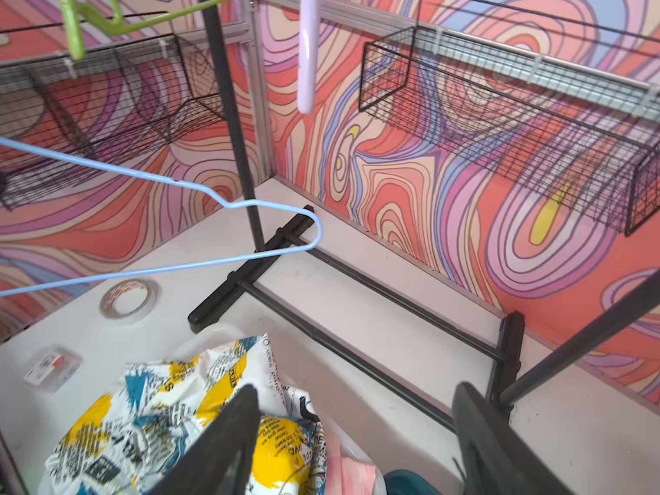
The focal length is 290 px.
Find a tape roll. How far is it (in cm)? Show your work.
Pixel: (129, 300)
Opposite edges: (107, 291), (151, 309)
Size in the image = sqrt((151 - 107)^2 + (309 - 291)^2) = 48 px
True size ≈ 10.2 cm
Depth = focal length * true size / size in the image = 290 * 10.2 / 48 = 61.6 cm
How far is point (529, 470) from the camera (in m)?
0.06
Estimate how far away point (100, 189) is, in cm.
60.9
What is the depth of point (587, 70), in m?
0.38
